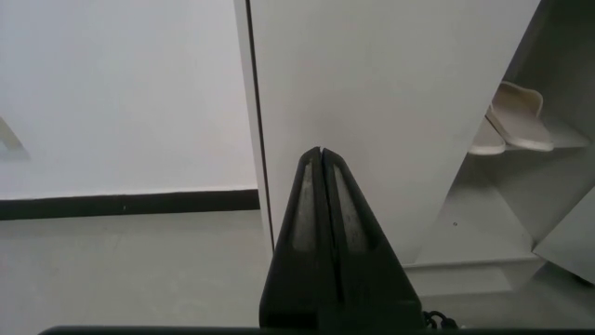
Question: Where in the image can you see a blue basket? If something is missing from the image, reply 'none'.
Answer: none

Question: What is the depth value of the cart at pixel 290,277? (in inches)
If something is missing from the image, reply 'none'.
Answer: none

